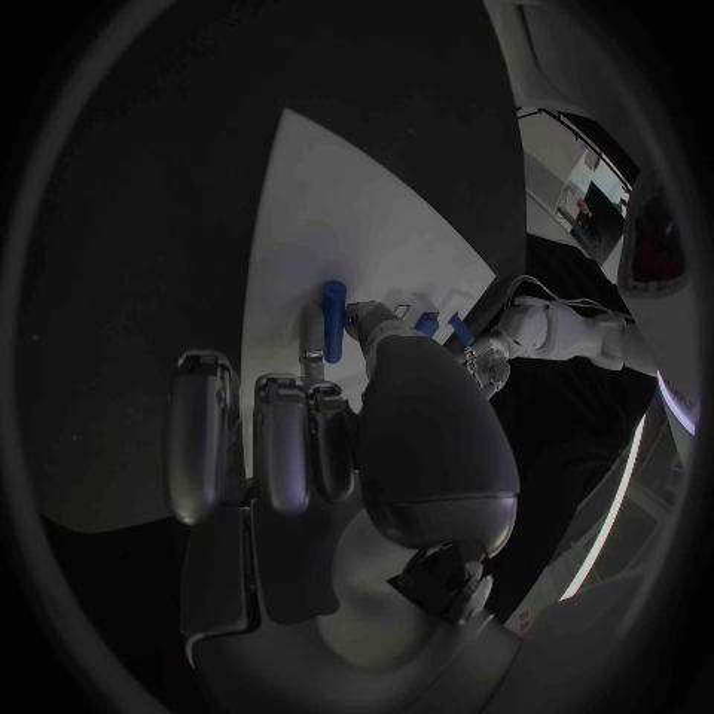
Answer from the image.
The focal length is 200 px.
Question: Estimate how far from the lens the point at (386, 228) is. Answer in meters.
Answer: 0.109 m

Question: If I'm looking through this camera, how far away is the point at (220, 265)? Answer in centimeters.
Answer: 7.9 cm

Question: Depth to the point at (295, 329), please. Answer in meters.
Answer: 0.129 m

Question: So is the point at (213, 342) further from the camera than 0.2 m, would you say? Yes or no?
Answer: No

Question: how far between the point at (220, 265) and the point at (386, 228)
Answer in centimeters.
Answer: 9.1 cm

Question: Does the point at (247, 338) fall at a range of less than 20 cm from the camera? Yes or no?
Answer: Yes

